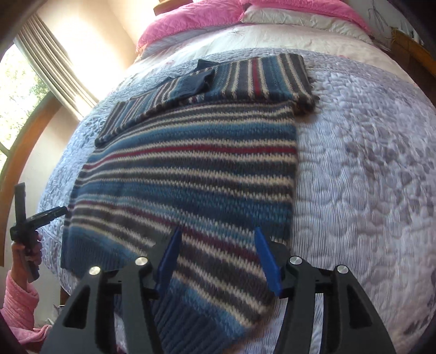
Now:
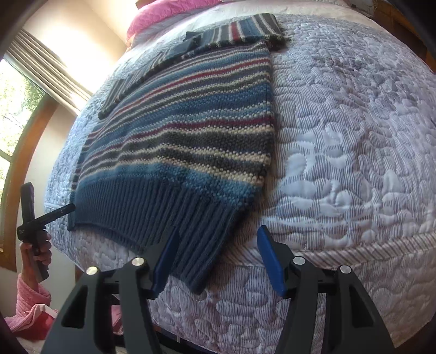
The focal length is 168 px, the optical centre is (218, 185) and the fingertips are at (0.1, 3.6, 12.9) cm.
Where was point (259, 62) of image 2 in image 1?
[284, 149]
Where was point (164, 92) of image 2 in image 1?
[163, 156]
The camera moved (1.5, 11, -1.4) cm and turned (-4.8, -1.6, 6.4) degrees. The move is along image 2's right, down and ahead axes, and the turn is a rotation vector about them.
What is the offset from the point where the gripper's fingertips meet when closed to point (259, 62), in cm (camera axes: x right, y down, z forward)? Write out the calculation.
In image 1: (284, 149)
Lens distortion: too large to triangulate
Depth by eye ≈ 17.9 cm
Right of the camera ≈ 5.7 cm
Down from the camera ≈ -17.0 cm
Offset = (right, down, depth) - fingertips = (5.7, -17.0, 17.9) - (0.1, 3.6, 12.9) = (5.6, -20.6, 5.0) cm
If I closed now, would that point be between the fingertips? no
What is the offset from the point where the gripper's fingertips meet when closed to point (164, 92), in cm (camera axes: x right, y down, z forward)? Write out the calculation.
In image 1: (163, 156)
Lens distortion: too large to triangulate
Depth by eye ≈ 25.2 cm
Right of the camera ≈ -9.5 cm
Down from the camera ≈ -16.6 cm
Offset = (right, down, depth) - fingertips = (-9.5, -16.6, 25.2) - (0.1, 3.6, 12.9) = (-9.6, -20.2, 12.3) cm
If I closed now, would that point be between the fingertips? no
